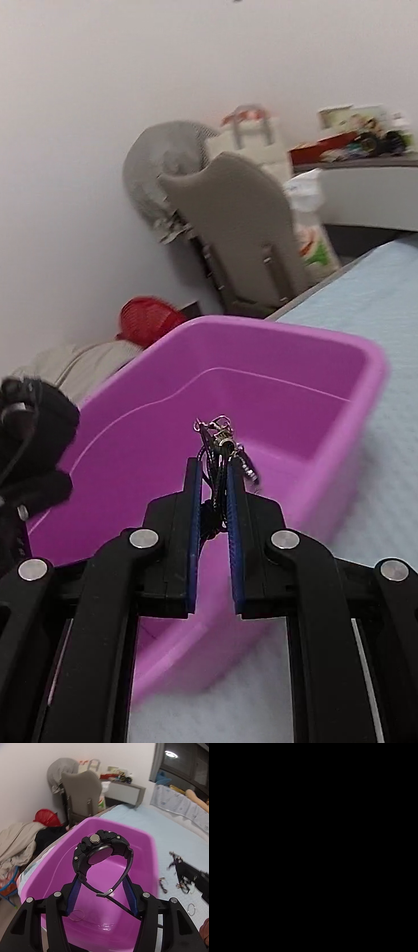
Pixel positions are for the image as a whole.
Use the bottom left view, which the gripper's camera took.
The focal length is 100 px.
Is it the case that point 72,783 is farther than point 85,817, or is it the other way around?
point 85,817

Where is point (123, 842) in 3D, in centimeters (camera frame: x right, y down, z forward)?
(2.1, -0.6, 10.7)

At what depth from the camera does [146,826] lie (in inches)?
29.39

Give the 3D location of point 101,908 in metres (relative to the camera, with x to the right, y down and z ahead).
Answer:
(-0.010, 0.205, 0.287)

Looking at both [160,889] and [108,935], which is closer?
[108,935]

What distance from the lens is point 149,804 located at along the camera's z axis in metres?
1.166

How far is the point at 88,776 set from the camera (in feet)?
1.944

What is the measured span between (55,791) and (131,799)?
2.744 ft

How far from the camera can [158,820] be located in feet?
2.973

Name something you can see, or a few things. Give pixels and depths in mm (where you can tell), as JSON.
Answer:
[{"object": "black wristwatch", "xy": [100, 849], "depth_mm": 101}, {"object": "purple tub", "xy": [135, 834], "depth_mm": 335}, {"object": "thin ring", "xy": [77, 915]}]

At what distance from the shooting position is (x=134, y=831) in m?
0.331

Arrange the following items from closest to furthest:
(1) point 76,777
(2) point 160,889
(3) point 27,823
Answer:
(2) point 160,889 < (1) point 76,777 < (3) point 27,823

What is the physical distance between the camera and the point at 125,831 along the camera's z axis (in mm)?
341

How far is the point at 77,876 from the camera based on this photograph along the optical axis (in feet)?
0.312

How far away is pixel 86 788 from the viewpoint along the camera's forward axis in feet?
2.295

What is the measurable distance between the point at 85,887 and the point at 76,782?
790 millimetres

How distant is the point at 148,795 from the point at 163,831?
667 mm

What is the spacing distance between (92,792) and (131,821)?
0.394 metres
